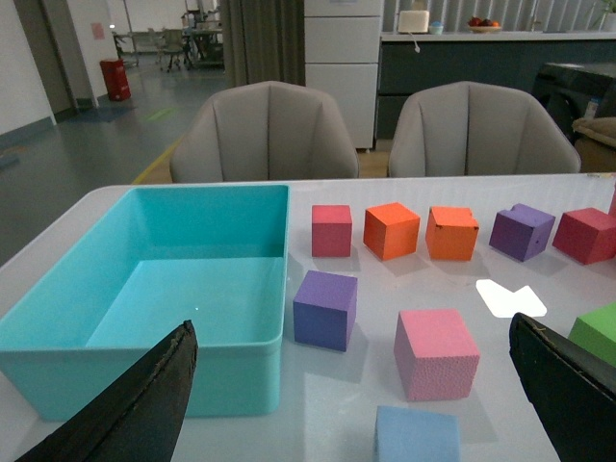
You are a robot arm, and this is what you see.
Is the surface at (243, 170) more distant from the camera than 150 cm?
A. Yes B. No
B
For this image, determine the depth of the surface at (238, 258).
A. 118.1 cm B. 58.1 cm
B
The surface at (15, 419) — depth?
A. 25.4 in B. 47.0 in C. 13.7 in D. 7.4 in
C
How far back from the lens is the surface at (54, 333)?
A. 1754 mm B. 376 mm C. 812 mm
B
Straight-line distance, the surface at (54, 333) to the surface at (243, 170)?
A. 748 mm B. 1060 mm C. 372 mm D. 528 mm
A
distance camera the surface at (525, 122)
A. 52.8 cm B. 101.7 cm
B
